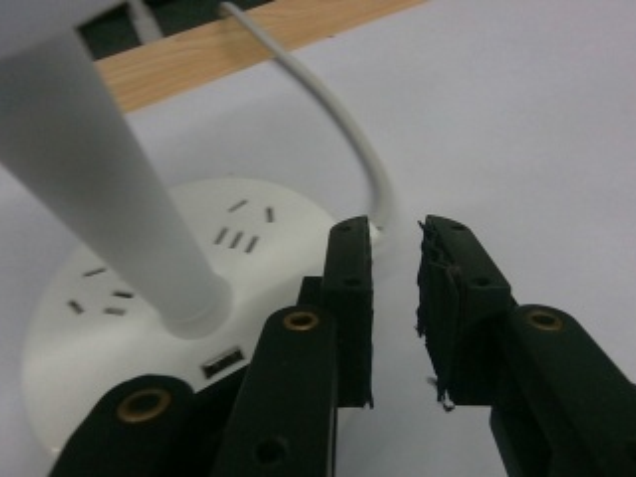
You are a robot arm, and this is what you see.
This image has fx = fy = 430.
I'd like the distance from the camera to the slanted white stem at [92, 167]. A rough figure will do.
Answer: Approximately 0.09 m.
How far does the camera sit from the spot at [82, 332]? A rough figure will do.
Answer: 0.15 m or so.
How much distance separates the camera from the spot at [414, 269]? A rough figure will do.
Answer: The depth is 0.18 m.
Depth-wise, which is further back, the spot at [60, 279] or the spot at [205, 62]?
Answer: The spot at [205, 62] is more distant.
